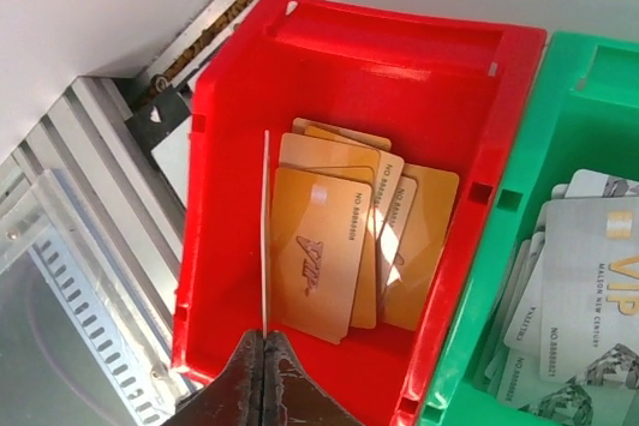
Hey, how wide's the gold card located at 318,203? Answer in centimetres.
roughly 5.1 centimetres
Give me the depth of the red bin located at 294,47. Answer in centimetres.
Somewhere near 22.3 centimetres.
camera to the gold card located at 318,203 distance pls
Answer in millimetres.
269 millimetres or so.
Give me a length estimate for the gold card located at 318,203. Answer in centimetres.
I'd say 8.9 centimetres.
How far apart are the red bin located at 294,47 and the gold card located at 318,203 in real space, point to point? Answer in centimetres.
Somewhere around 7.8 centimetres.
